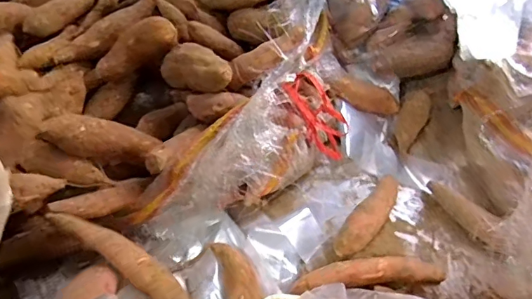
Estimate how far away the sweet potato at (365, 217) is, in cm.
60.8
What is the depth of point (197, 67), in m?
0.598
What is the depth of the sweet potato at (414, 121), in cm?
68.0
